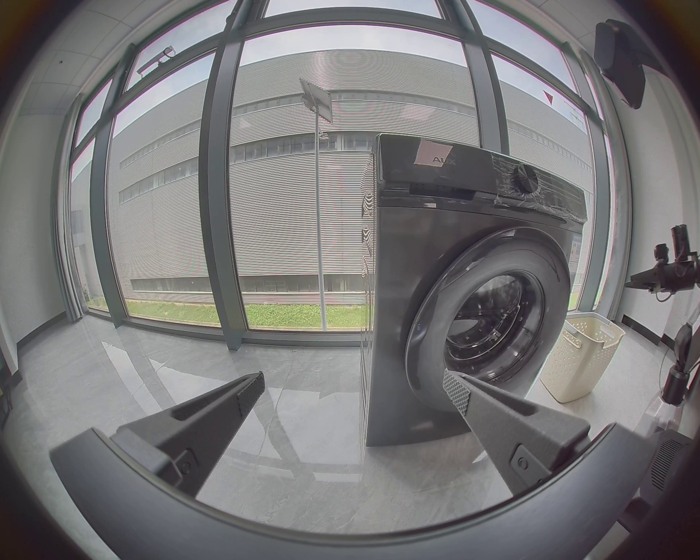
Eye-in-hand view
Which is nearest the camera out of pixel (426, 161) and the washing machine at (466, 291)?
Pixel (426, 161)

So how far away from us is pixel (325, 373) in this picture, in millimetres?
About 860 mm

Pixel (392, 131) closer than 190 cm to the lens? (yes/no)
Yes

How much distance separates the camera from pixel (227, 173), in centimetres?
About 83.7 cm

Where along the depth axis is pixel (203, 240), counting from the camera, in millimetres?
About 795 mm

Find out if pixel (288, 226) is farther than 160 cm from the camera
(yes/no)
No

